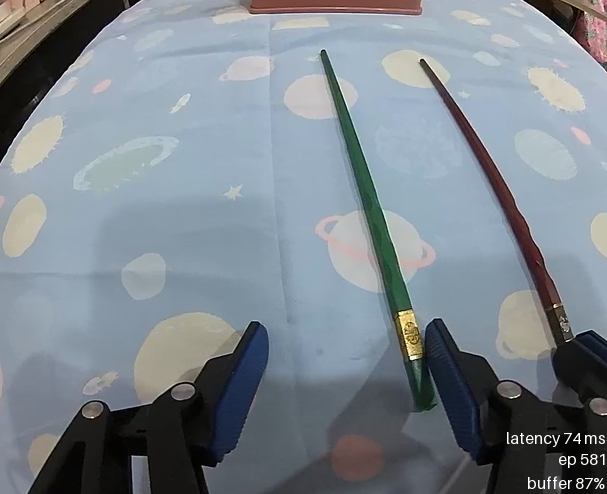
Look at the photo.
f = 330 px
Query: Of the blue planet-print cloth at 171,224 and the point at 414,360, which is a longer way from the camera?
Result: the blue planet-print cloth at 171,224
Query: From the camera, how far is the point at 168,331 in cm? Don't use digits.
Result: thirteen centimetres
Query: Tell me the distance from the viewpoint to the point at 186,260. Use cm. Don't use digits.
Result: fifteen centimetres
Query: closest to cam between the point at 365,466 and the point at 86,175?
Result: the point at 365,466
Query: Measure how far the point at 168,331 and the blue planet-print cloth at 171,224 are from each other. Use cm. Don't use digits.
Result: five centimetres
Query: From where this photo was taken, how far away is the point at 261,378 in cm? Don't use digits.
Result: twelve centimetres
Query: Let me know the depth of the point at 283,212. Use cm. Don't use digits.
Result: fifteen centimetres
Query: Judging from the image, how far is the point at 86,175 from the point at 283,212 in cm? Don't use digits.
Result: fourteen centimetres
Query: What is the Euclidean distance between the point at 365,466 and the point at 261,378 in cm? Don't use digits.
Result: five centimetres
